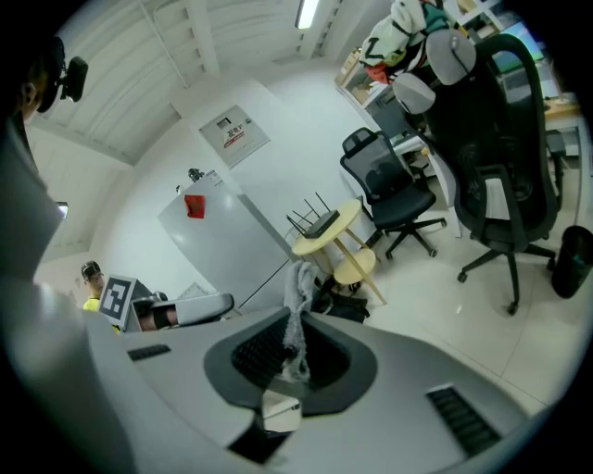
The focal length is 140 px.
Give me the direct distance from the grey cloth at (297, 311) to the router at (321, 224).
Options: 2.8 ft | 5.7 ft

2.8 ft

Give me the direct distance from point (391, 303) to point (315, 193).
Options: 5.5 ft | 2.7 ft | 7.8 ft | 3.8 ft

3.8 ft

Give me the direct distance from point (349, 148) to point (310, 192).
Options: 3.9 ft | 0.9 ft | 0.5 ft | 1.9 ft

1.9 ft

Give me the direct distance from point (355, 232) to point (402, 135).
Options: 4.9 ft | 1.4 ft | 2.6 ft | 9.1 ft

4.9 ft

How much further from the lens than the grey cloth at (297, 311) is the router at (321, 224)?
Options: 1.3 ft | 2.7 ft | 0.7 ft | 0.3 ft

2.7 ft

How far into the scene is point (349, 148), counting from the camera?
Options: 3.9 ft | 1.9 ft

3.9 ft

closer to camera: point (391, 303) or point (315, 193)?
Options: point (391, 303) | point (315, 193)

point (391, 303)

